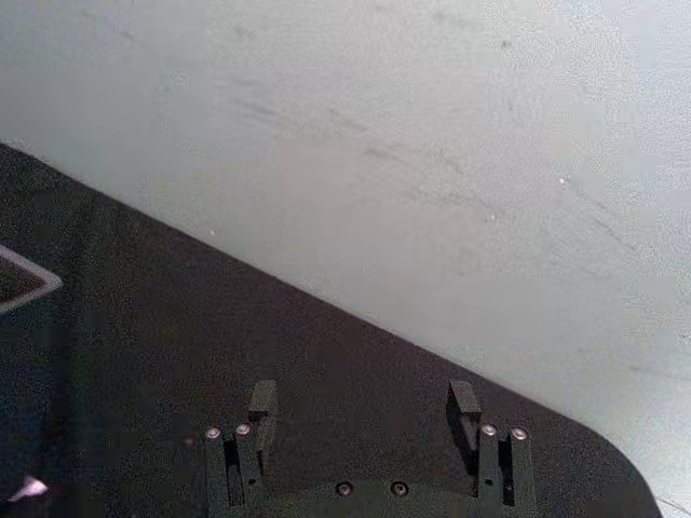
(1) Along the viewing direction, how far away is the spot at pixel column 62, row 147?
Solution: It's roughly 49.9 cm from the lens.
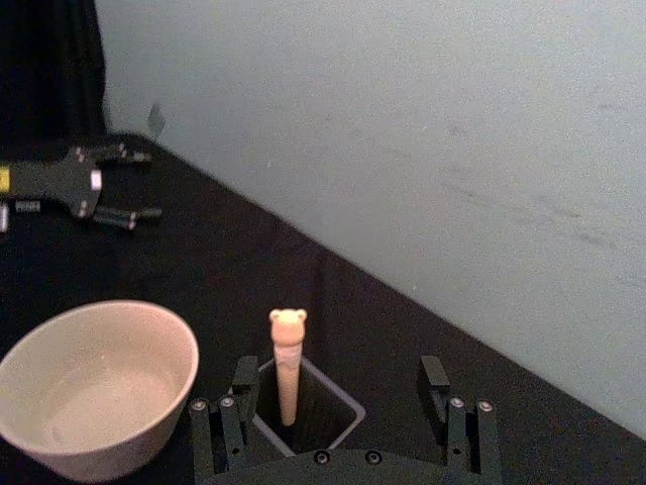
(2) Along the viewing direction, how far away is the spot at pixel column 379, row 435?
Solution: It's roughly 35.0 cm from the lens.
